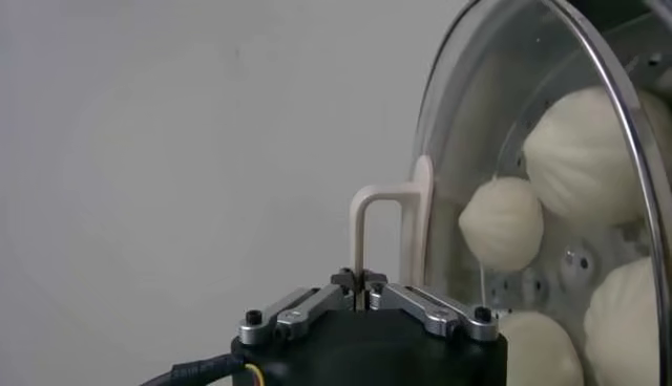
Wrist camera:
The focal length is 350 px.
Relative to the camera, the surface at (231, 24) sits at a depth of 0.47 m.
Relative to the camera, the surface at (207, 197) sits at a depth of 0.52 m.
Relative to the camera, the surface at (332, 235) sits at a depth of 0.54 m.
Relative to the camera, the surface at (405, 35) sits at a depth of 0.47 m.
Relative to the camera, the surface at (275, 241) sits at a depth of 0.54 m.
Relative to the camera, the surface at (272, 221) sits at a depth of 0.53 m.
